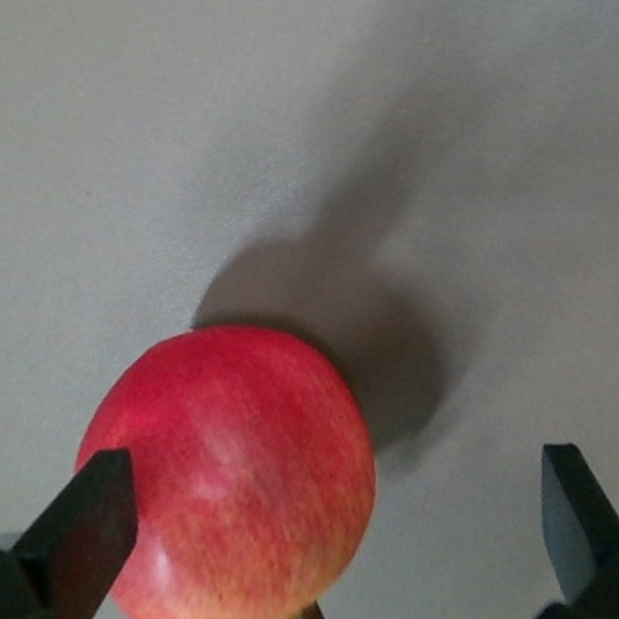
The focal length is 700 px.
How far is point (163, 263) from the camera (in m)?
0.207
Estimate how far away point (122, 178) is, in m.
0.202
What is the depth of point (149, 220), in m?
0.204
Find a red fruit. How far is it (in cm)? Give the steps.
Pixel: (240, 424)
Edges: (138, 506), (370, 444)
Apparent size = √((370 - 138)² + (506 - 444)²) = 240 px
Real size ≈ 5.7 cm
Distance from the camera = focal length · real size / apparent size = 700 · 5.7 / 240 = 16.6 cm
